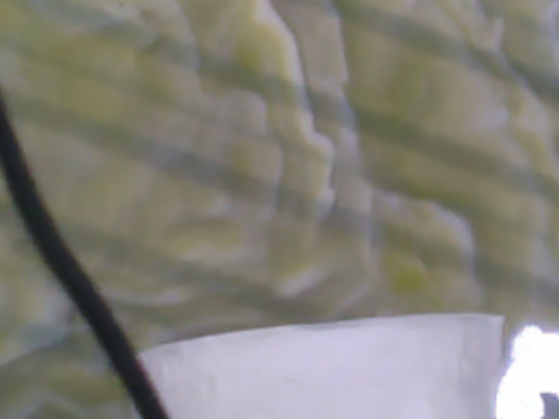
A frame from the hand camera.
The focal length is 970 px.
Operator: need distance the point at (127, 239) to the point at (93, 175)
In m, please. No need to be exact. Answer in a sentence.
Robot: The point at (127, 239) and the point at (93, 175) are 0.03 meters apart.
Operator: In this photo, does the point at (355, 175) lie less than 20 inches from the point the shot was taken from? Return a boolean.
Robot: true
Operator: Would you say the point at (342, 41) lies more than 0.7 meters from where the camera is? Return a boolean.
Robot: false
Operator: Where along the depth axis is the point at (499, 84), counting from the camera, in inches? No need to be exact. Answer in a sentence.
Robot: The point at (499, 84) lies at roughly 15 inches from the camera.
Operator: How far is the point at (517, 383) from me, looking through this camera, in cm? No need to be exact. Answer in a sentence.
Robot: The camera sees the point at (517, 383) at a depth of 38 centimeters.
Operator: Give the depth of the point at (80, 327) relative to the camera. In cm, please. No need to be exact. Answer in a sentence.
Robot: The point at (80, 327) lies at roughly 37 centimeters from the camera.
